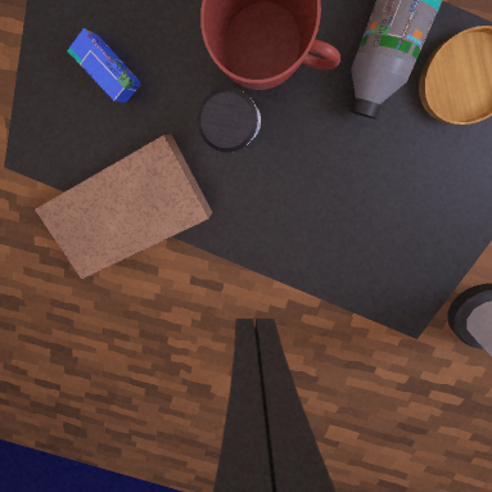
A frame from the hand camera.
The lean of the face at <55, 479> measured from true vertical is 0 deg.
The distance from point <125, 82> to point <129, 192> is 4.9 inches.
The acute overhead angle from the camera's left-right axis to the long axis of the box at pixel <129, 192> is 26 deg.
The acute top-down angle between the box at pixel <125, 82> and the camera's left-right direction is 48 deg.
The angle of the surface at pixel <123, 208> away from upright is 90 deg.
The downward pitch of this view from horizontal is 70 deg.
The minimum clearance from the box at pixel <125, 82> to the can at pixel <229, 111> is 4.0 inches.
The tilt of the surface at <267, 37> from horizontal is 0 deg.
